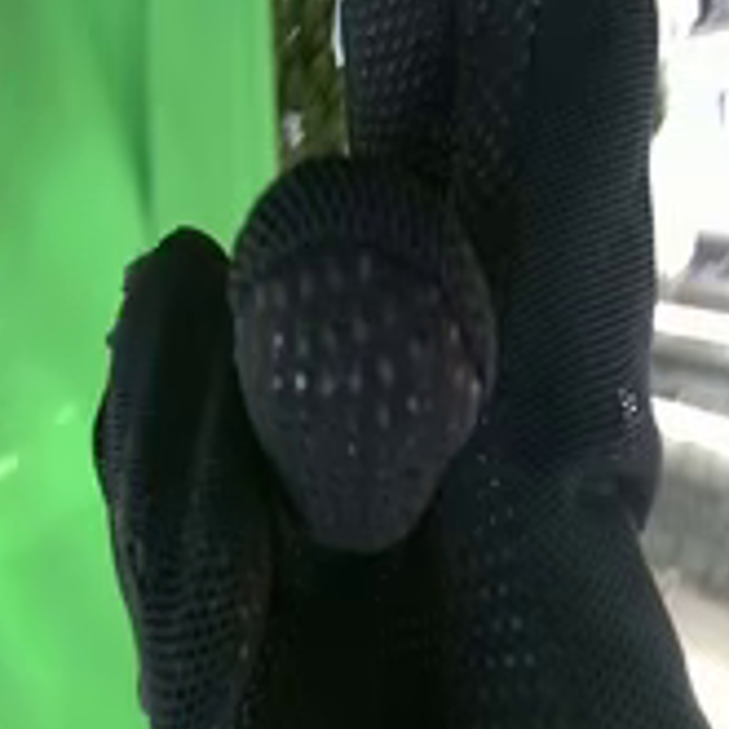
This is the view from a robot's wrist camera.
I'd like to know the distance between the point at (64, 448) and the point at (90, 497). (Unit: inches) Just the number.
3.2
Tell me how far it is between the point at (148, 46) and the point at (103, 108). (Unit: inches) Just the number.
4.7
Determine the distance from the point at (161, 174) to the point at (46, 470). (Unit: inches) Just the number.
16.1
